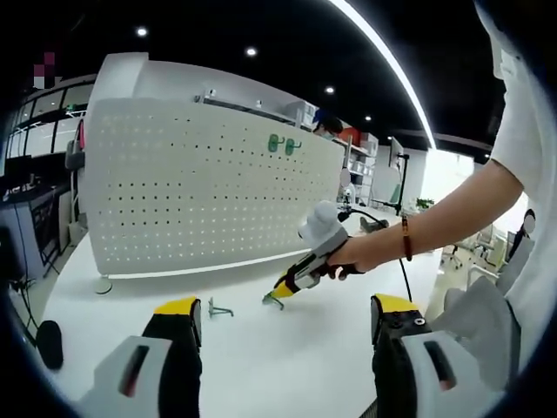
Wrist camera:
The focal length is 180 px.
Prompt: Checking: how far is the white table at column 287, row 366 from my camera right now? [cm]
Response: 19.5 cm.

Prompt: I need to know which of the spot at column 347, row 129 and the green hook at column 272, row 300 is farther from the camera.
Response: The spot at column 347, row 129.

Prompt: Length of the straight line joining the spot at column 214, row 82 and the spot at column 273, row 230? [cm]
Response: 289.5 cm.

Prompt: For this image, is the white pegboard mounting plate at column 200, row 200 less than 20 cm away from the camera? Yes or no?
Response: No.

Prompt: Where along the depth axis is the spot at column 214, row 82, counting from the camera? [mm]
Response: 2200 mm.

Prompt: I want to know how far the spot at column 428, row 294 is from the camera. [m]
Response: 0.369 m.

